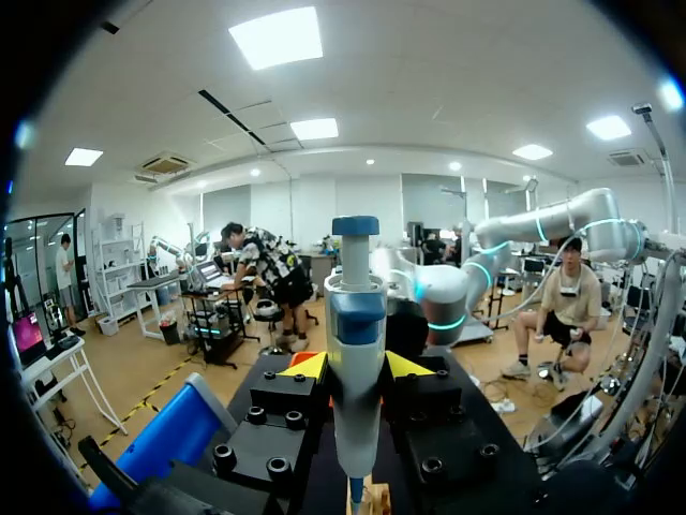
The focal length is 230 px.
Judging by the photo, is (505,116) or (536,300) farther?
(536,300)

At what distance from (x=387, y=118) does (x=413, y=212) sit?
3029mm

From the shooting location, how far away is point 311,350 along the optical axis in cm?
220.0

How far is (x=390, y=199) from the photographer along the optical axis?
519.8 cm

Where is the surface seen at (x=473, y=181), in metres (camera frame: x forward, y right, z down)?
(5.178, 3.211, -2.291)

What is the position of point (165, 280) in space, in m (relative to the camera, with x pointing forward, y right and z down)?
(2.347, -2.581, 0.179)

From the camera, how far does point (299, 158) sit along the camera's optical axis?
3.656 metres

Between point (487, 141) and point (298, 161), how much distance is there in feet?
11.056

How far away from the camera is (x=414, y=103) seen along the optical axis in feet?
6.730

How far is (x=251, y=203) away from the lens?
5.144 metres

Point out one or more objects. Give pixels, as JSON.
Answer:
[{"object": "pipette", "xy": [356, 312]}]

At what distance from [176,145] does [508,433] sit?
398.1cm

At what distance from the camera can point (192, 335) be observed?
2.174 meters

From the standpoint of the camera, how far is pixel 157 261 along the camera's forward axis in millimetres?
2137

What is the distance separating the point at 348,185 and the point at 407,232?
1788 mm

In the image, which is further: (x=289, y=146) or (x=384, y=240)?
(x=384, y=240)

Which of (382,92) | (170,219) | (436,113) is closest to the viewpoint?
(382,92)

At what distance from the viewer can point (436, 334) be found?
0.435 m
